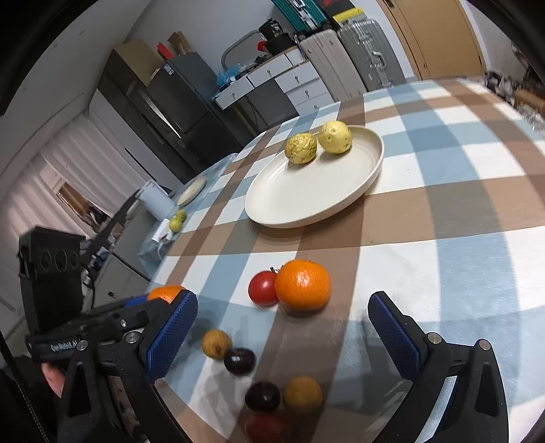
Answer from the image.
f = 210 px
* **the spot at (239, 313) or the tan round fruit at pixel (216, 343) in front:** tan round fruit at pixel (216, 343)
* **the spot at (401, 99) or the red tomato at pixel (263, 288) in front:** red tomato at pixel (263, 288)
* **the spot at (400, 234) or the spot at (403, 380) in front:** spot at (403, 380)
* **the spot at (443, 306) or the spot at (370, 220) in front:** spot at (443, 306)
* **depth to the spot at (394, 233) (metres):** 0.160
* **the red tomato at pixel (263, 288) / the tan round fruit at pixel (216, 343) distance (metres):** 0.067
